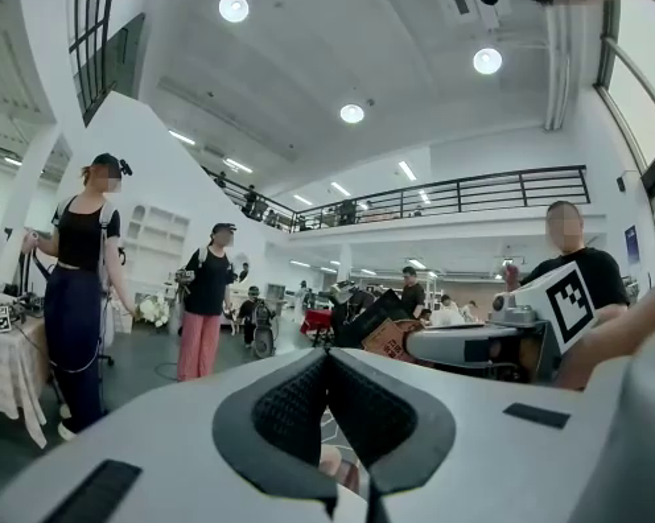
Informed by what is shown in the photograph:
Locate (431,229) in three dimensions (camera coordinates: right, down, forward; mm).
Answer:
(2656, -817, 4739)

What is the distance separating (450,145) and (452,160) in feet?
1.596

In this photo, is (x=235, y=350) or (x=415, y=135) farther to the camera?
(x=415, y=135)

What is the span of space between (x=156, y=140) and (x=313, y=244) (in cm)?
527.2

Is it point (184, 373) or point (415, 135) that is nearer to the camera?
point (184, 373)

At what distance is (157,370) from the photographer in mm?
1797

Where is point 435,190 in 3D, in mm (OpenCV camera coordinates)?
(3143, -2046, 5213)

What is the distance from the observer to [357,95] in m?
4.706

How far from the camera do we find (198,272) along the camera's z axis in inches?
71.23

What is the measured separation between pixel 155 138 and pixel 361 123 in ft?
18.757

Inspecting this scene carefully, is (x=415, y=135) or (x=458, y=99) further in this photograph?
(x=415, y=135)

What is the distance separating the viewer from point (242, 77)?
423.0 centimetres

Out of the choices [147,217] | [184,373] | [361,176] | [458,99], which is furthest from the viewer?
[361,176]

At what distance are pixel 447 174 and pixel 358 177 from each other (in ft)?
12.567

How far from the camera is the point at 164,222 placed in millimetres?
3075

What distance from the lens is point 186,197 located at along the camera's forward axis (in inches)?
134.34

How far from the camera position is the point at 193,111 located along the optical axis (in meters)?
5.304

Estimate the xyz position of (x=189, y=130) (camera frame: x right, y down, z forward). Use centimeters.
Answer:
(-555.7, -524.5, 614.7)

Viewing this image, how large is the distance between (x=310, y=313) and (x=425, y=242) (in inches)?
137.37

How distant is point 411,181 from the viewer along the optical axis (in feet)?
25.567

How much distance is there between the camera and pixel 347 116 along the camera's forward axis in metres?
4.500

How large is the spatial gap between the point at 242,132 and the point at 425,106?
6.398 m

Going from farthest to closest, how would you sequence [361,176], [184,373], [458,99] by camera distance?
[361,176]
[458,99]
[184,373]
